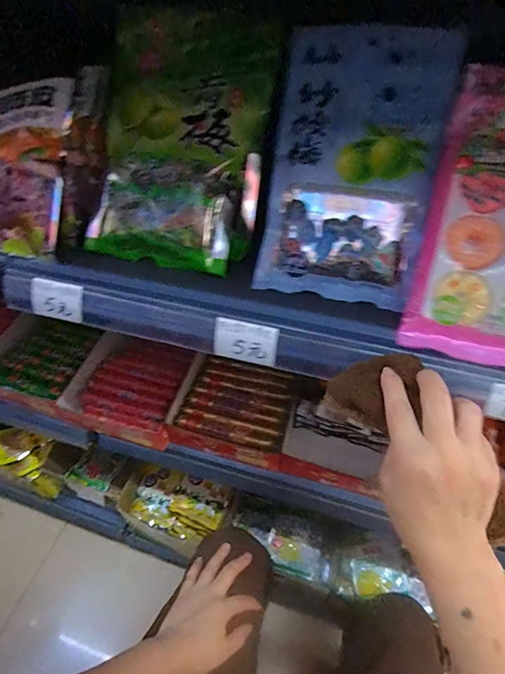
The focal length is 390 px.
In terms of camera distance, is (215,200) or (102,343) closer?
(215,200)

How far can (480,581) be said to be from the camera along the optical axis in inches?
10.55

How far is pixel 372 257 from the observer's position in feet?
1.311

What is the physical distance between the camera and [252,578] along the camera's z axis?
2.082 feet

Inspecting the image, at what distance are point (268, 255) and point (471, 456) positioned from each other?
0.263m

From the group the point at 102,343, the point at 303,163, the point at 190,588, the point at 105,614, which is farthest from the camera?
the point at 105,614

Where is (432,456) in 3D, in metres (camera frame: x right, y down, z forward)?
(0.124, 0.082, 0.270)

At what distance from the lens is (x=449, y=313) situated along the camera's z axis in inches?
13.93

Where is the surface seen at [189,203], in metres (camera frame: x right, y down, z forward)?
(-0.066, -0.140, 0.413)

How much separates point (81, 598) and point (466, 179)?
1230 millimetres

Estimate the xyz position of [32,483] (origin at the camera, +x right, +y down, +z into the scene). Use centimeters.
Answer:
(-50.3, 33.5, 89.9)

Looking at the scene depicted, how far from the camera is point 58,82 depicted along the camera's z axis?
42.2 centimetres

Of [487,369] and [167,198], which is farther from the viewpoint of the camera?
[167,198]

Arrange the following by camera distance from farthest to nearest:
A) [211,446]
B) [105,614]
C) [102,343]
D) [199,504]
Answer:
1. [105,614]
2. [199,504]
3. [102,343]
4. [211,446]

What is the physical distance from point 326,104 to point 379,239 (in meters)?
0.154

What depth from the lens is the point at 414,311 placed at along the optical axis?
362 millimetres

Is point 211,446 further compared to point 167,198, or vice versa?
point 211,446

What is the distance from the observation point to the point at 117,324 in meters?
0.420

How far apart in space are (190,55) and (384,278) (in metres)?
0.307

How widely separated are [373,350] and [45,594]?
1.107 metres

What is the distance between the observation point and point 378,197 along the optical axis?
0.404 m

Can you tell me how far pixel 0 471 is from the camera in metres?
0.936

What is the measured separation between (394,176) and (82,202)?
0.352 meters
